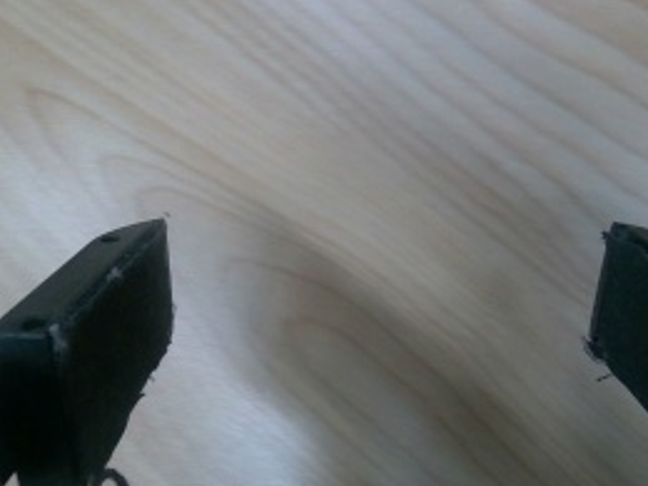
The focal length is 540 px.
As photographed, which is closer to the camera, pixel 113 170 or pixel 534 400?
pixel 534 400

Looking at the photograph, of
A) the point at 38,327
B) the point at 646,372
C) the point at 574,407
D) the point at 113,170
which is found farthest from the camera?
the point at 113,170

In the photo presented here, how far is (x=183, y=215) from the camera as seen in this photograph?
0.461 feet

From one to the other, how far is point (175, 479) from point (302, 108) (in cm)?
9.7

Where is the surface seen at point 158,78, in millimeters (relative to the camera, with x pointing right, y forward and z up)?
(-45, 147, 45)

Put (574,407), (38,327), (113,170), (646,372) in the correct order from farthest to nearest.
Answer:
(113,170), (574,407), (646,372), (38,327)

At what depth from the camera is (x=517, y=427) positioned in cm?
12.3

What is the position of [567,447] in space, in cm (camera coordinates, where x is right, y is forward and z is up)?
(5.4, 12.1, -4.5)

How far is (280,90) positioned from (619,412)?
0.365 feet

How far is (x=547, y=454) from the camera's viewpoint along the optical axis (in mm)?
122

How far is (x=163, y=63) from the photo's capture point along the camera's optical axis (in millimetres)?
147

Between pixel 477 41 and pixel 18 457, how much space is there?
0.129 m

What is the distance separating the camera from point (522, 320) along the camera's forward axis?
4.95 inches

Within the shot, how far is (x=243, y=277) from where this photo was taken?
5.36 inches

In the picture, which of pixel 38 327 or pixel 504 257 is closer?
pixel 38 327

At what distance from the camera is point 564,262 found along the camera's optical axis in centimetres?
12.6

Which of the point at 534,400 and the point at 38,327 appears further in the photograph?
the point at 534,400

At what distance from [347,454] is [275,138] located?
0.260ft

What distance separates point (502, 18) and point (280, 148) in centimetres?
6.5

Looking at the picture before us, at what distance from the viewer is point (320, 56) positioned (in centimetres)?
14.1

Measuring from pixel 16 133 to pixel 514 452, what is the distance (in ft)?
0.502

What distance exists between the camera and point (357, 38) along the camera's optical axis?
140mm

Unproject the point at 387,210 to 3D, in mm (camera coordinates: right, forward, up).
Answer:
(16, 133, 8)
